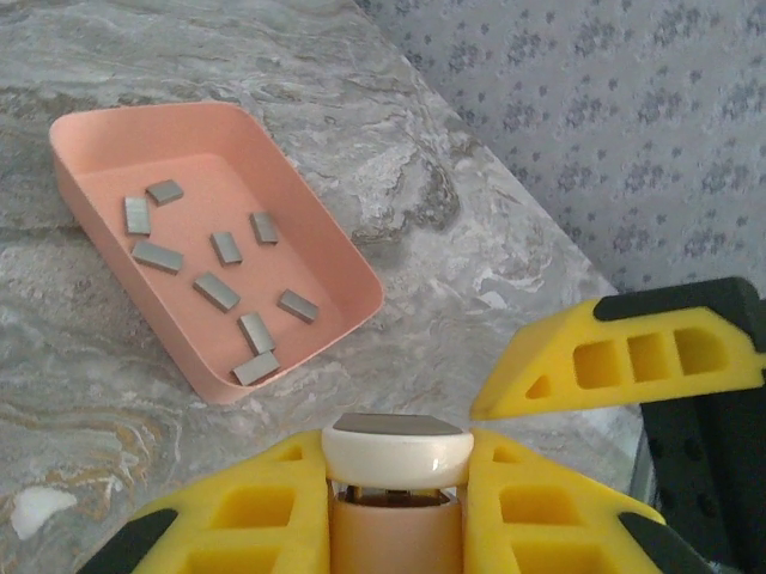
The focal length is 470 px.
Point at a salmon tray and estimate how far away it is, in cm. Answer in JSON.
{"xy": [204, 179], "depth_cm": 32.9}
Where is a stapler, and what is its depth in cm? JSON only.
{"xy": [396, 449], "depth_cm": 7.2}
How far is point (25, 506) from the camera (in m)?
0.192
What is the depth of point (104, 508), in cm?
20.6
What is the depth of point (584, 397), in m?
0.109
